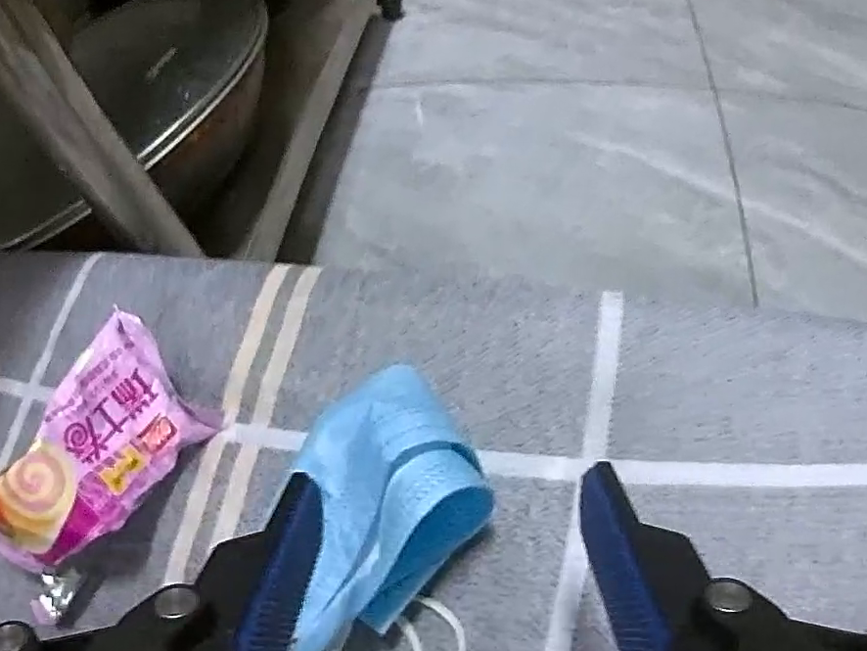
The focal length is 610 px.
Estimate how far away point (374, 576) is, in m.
0.15
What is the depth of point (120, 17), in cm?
42.7
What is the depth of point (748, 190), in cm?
51.1
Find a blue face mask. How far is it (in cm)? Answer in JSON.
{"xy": [405, 493], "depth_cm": 14.8}
